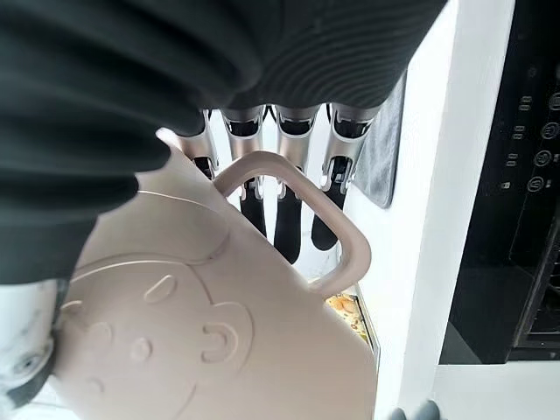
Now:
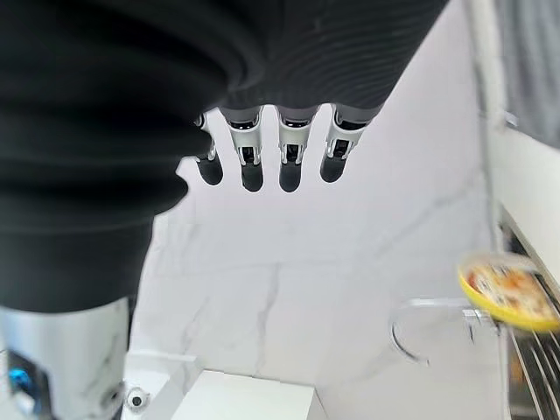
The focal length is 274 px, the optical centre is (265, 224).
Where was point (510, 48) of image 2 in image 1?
hidden
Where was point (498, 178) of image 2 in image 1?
hidden
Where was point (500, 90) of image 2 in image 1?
hidden
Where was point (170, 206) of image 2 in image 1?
on the gripper
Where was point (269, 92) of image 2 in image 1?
on the gripper
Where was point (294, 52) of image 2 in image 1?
on the gripper
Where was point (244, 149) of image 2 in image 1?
on the gripper
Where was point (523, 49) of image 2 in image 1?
hidden
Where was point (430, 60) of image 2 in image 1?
hidden
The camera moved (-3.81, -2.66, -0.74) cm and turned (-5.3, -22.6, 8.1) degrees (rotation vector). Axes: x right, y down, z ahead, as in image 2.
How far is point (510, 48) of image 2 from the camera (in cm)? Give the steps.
In image 1: hidden, so can't triangulate
Estimated depth ≈ 39.8 cm
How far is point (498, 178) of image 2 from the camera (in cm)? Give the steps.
In image 1: hidden, so can't triangulate
Estimated depth ≈ 58.1 cm
